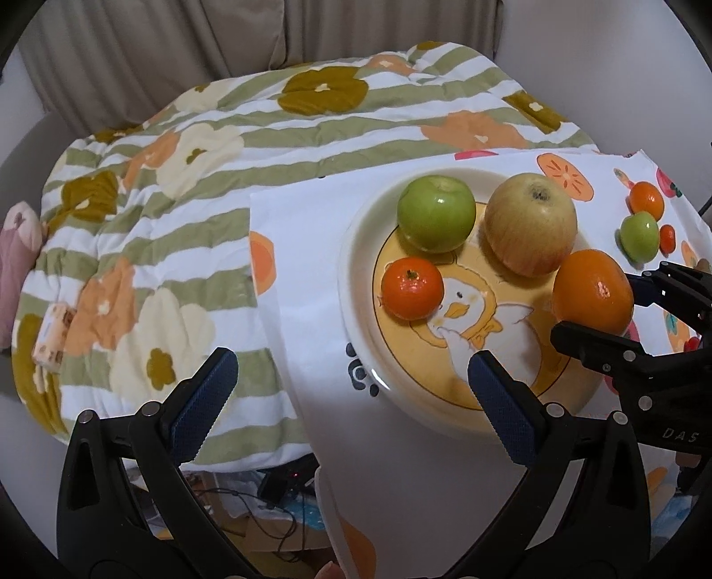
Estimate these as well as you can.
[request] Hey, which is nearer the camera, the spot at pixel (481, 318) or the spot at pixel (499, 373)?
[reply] the spot at pixel (499, 373)
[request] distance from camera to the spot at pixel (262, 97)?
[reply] 70 cm
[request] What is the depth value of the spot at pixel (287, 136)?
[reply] 57 cm
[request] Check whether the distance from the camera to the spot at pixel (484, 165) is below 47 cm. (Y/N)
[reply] Y
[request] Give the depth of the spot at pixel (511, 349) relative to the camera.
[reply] 15 cm
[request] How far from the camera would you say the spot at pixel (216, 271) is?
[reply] 43 cm
